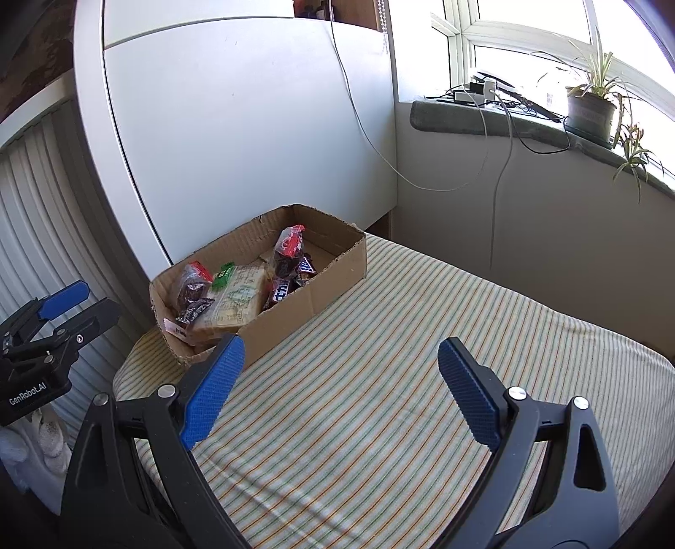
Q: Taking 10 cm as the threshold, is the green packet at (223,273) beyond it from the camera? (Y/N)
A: Y
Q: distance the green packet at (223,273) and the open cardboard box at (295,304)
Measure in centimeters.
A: about 11.8 cm
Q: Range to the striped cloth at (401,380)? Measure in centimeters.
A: about 22.9 cm
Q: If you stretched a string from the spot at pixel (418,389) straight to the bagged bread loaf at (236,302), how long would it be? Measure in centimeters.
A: about 21.2 cm
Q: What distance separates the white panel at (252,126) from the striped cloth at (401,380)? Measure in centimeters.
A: about 38.7 cm
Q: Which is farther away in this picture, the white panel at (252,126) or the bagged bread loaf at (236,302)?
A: the white panel
